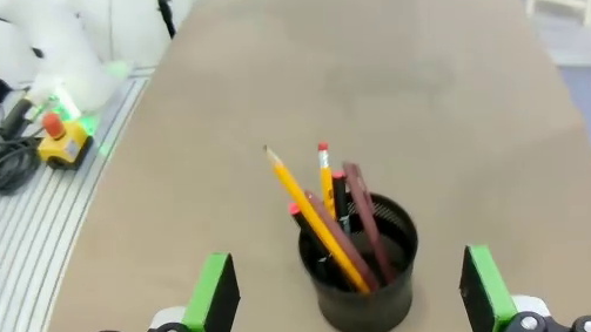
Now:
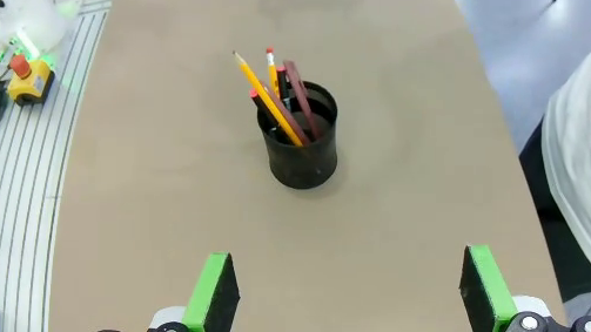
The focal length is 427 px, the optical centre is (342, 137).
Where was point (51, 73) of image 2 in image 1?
[88, 138]
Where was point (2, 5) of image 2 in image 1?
[41, 55]
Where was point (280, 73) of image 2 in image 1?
[337, 180]
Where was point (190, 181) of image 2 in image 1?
hidden
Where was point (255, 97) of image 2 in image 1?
[296, 215]
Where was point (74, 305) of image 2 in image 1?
out of view
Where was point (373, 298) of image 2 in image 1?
out of view
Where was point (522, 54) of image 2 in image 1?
out of view
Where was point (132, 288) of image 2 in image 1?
out of view
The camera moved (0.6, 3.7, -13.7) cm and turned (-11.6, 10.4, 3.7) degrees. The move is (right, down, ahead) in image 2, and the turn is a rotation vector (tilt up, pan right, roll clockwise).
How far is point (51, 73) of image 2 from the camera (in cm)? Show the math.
In image 1: (88, 138)
Lens distortion: too large to triangulate
Depth by eye: about 74.2 cm
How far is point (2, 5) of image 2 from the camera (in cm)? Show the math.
In image 1: (41, 55)
Lens distortion: too large to triangulate
Depth by eye: about 64.5 cm
